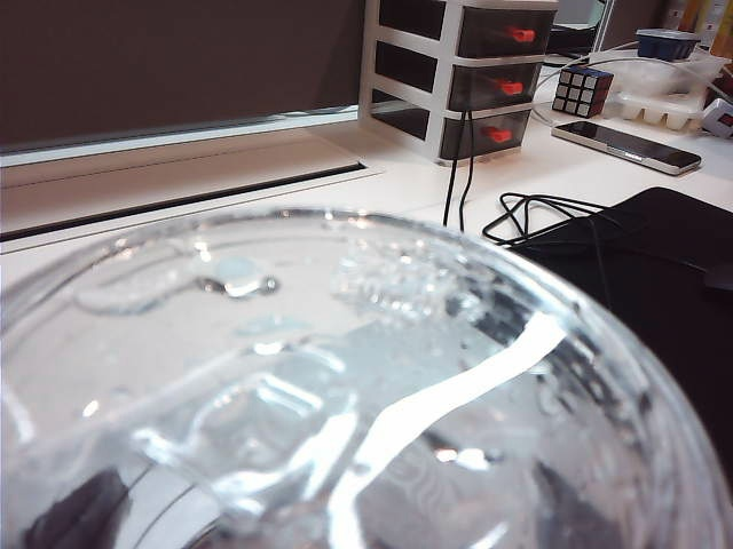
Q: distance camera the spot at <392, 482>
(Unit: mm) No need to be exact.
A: 211
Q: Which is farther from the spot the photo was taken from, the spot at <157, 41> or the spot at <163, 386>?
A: spot at <157, 41>
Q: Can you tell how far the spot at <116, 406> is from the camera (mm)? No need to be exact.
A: 236
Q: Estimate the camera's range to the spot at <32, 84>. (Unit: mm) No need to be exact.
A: 420
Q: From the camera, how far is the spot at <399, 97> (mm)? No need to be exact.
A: 592
